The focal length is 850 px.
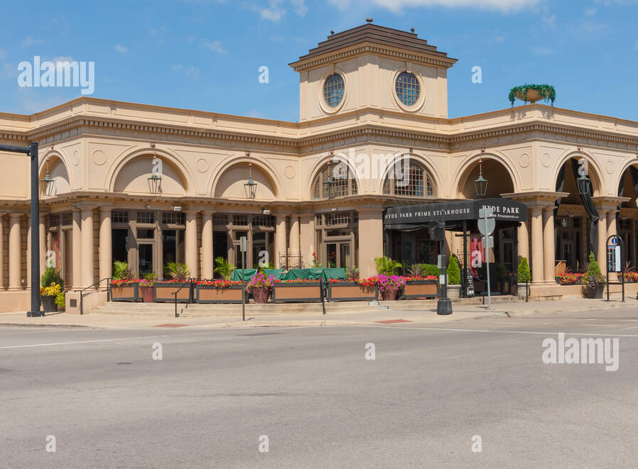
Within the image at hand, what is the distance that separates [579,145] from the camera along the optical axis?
38.2 metres

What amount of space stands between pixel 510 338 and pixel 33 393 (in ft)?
35.8

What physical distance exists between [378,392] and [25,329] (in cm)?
1922

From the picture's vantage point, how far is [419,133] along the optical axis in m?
38.7

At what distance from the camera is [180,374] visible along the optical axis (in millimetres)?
13642

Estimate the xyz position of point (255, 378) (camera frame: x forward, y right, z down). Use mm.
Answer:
(12961, -947, 2170)

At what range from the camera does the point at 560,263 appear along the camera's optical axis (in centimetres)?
4079

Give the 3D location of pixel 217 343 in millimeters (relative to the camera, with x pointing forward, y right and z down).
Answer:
(19559, -2299, 2480)

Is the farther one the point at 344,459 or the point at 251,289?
the point at 251,289

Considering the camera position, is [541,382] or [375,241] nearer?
[541,382]

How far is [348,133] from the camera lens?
38026 millimetres

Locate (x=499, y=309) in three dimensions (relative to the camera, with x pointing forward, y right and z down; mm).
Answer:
(30382, 6509, 2695)

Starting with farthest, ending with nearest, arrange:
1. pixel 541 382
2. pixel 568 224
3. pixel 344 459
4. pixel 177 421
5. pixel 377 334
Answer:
pixel 568 224 → pixel 377 334 → pixel 541 382 → pixel 177 421 → pixel 344 459

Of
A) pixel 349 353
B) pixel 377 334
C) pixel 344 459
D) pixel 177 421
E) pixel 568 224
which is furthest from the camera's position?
pixel 568 224

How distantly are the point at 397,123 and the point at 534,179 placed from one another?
698 centimetres

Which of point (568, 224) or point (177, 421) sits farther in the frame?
point (568, 224)

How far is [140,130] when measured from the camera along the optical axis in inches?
1441

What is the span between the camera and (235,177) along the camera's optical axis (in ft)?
131

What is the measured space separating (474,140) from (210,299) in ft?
50.3

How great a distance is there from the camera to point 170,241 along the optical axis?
3811 centimetres

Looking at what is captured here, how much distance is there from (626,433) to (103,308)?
28.2 m

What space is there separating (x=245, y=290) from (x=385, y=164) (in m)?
10.1

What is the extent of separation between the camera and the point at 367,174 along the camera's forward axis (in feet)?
123
